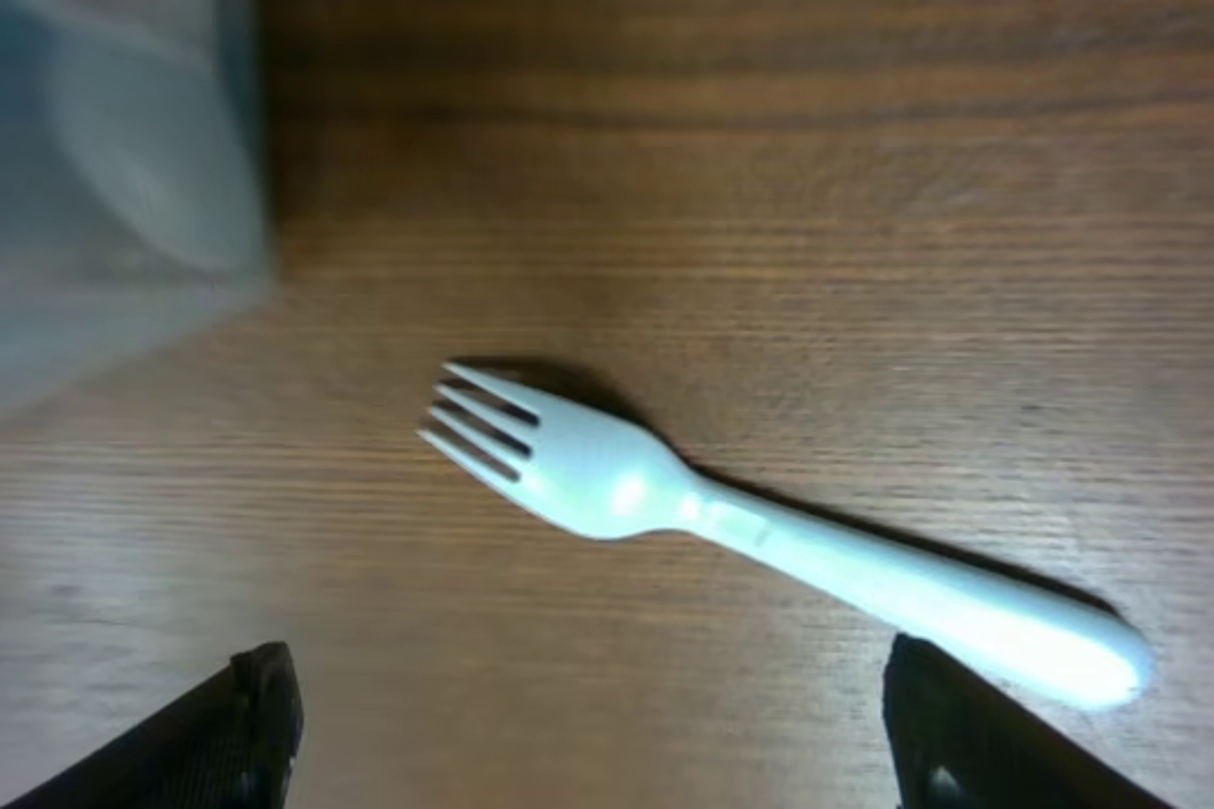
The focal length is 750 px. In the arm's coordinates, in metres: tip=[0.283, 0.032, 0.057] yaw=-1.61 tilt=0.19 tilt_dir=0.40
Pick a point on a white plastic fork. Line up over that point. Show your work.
White plastic fork: pixel (603, 481)
Going straight down, the gripper lands at: (597, 509)
Error right in the picture ≈ 0.001 m
Error up in the picture ≈ 0.005 m
Picture right, in the arm's axes = (cos(yaw), sin(yaw)) = (cos(-1.61), sin(-1.61)) = (-0.039, -0.999)
Picture up, in the arm's axes = (-sin(yaw), cos(yaw)) = (0.999, -0.039)
Move = error right × picture right + error up × picture up = 0.001 × (-0.039, -0.999) + 0.005 × (0.999, -0.039) = (0.005, -0.001) m
Goal = tip + move = (0.283, 0.032) + (0.005, -0.001) = (0.288, 0.031) m
Length of the move = √(0.005² + (-0.001)²) = 0.005 m
Lined up already (within 0.02 m)? 0.005 < 0.02, so yes
